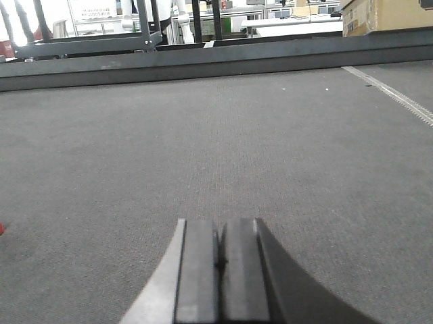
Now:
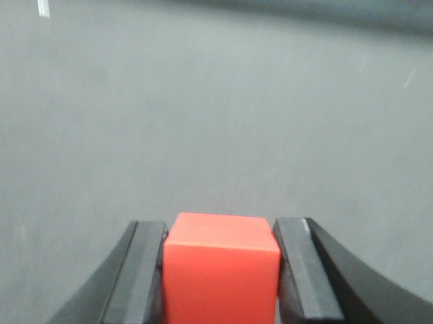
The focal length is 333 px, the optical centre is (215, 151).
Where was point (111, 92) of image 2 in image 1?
[32, 149]
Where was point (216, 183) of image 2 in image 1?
[153, 193]
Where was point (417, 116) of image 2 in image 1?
[341, 107]
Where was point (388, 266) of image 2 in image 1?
[353, 217]
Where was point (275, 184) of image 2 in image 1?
[219, 180]
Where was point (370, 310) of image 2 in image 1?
on the gripper
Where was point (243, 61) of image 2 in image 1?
[171, 104]
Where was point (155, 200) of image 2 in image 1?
[82, 223]
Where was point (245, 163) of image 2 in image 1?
[184, 171]
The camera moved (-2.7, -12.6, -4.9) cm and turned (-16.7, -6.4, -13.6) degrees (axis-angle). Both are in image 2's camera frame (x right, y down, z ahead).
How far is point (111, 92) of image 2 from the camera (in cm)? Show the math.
Match in image 1: (32, 149)
Lens distortion: small
Without the rotation = (32, 149) rotated by (16.7, 6.4, 13.6) degrees = (85, 12)
Disparity in y = 12 - 92 = -80 px
Pixels from centre = 12 - 151 = -139 px
Depth = (focal length * move down - pixels from centre * move ahead) / disparity = (333 * (-12.6) - (-139) * (-4.9)) / (-80) = (-4195.8 - 681.1) / (-80) = -4876.9 / (-80) = 61.0 cm
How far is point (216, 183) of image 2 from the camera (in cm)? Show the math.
Match in image 1: (153, 193)
Lens distortion: small
Without the rotation = (153, 193) rotated by (16.7, 6.4, 13.6) degrees = (194, 85)
Disparity in y = 85 - 183 = -98 px
Pixels from centre = 85 - 151 = -66 px
Depth = (focal length * move down - pixels from centre * move ahead) / disparity = (333 * (-12.6) - (-66) * (-4.9)) / (-98) = (-4195.8 - 323.4) / (-98) = -4519.2 / (-98) = 46.1 cm
